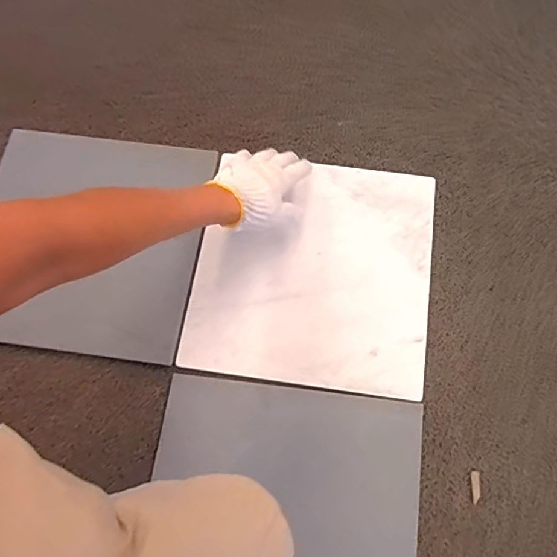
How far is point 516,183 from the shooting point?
623 millimetres

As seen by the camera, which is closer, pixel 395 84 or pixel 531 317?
pixel 531 317

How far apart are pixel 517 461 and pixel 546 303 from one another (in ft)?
0.669

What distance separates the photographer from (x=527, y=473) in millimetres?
506

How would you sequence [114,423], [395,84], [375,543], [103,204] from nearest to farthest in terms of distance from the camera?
[103,204]
[375,543]
[114,423]
[395,84]

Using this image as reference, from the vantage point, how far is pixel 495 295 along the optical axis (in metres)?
0.573

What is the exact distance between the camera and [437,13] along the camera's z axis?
0.718 m

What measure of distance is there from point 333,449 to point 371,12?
0.686 meters

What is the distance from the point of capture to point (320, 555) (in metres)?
0.505

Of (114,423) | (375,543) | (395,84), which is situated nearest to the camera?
(375,543)

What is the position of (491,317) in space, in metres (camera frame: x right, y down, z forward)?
(0.277, 0.051, 0.565)

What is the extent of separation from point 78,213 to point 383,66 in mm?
565

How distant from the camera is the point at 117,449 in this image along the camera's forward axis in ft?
1.805

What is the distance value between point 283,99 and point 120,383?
0.472 m

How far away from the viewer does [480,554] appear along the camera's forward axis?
0.486 m

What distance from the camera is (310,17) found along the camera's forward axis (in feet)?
2.431

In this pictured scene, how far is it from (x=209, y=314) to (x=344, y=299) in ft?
0.578

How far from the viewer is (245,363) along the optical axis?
562 millimetres

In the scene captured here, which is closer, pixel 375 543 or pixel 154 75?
pixel 375 543

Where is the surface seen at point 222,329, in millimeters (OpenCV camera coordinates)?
(-70, 65, 578)

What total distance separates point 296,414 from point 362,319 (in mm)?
143

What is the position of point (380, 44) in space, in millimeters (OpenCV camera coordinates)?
(165, -375, 706)

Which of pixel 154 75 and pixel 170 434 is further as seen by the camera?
pixel 154 75
